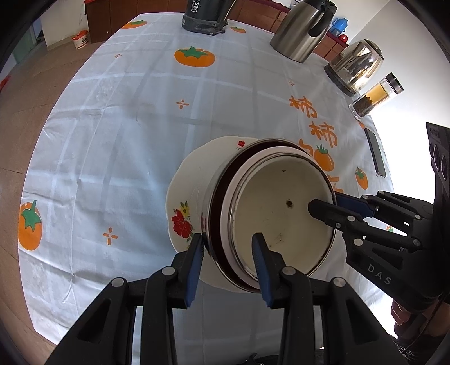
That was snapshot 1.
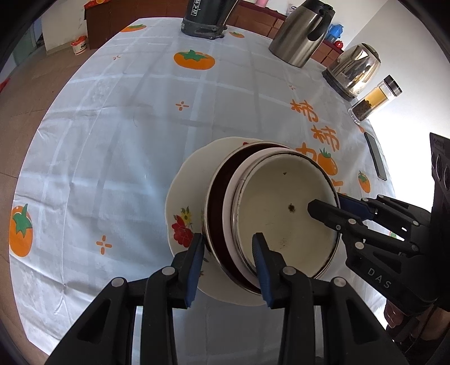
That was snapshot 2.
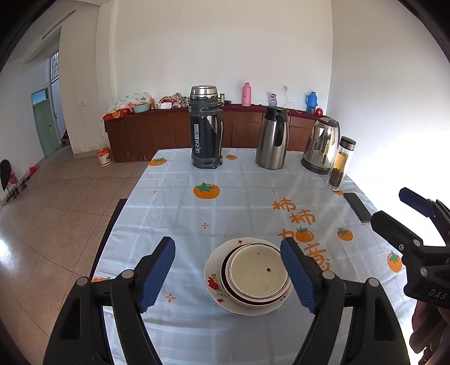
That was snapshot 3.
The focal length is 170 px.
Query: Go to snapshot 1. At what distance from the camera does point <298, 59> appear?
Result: 38.5 cm
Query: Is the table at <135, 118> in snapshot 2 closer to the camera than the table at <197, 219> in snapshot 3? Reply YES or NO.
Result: YES
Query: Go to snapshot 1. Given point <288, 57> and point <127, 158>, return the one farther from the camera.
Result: Point <288, 57>
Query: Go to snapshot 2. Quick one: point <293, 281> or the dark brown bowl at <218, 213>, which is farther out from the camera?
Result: The dark brown bowl at <218, 213>
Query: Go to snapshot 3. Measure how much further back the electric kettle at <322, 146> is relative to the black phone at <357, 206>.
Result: 14.5 cm
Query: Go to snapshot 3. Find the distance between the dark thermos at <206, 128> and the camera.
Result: 61.0 cm
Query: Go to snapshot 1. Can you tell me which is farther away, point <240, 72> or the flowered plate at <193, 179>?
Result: Point <240, 72>
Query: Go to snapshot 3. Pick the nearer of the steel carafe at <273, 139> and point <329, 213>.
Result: Point <329, 213>
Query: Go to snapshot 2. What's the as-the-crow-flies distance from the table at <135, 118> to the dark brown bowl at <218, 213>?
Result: 20.0 cm
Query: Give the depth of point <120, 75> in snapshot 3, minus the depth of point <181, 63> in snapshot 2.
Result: 173.6 cm
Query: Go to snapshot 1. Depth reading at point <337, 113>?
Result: 36.8 cm
